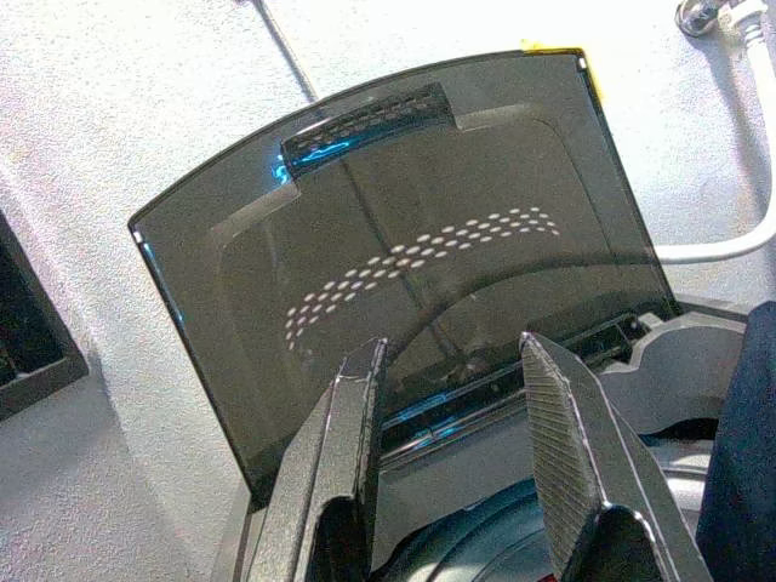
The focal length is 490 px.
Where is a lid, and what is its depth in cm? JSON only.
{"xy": [443, 209], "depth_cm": 43.0}
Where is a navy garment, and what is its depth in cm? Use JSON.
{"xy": [736, 526], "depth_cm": 31.0}
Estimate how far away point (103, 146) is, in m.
0.55
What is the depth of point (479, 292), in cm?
43.1
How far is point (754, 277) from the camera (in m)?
0.59
